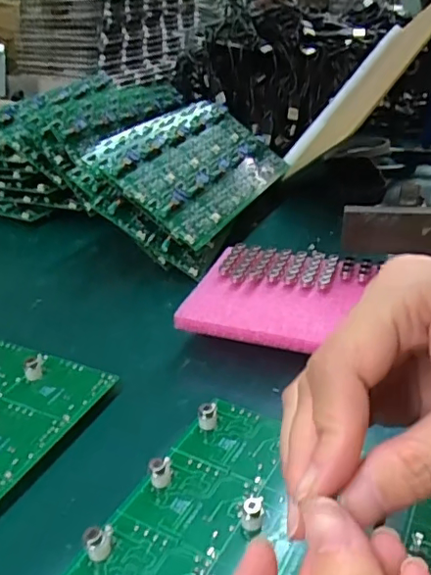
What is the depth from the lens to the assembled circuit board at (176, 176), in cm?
52.1
